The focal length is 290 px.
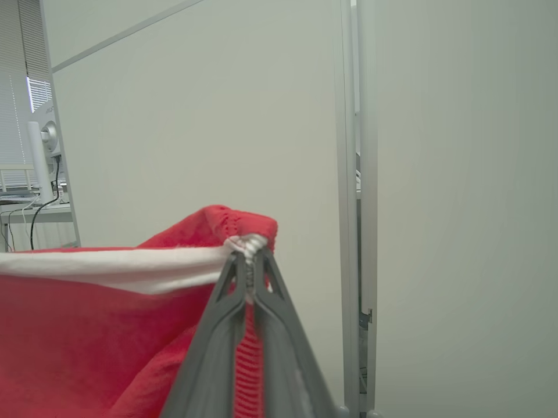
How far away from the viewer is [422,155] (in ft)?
1.843

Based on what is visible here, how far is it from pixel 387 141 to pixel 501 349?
0.433 meters

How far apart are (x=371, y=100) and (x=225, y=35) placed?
0.367m

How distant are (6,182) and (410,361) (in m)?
2.428

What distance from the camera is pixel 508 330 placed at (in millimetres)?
526

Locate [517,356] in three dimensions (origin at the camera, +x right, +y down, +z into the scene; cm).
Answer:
(42.6, 26.4, 52.2)

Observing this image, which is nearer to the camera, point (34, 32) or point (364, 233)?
point (364, 233)

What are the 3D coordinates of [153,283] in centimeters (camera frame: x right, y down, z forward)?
(-6.1, 3.6, 13.2)

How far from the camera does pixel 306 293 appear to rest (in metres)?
0.665

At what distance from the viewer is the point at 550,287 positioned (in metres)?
0.500

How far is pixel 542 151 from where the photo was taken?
1.625 feet

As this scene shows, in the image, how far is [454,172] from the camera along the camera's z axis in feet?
1.792

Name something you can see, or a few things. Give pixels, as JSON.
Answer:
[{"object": "red garment", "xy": [49, 331]}]

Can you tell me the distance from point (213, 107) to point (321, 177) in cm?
31.6

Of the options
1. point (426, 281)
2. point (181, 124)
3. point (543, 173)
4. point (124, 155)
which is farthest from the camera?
point (124, 155)

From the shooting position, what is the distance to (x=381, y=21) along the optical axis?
55.1 centimetres

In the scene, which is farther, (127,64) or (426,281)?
(127,64)

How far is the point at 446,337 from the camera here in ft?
1.857
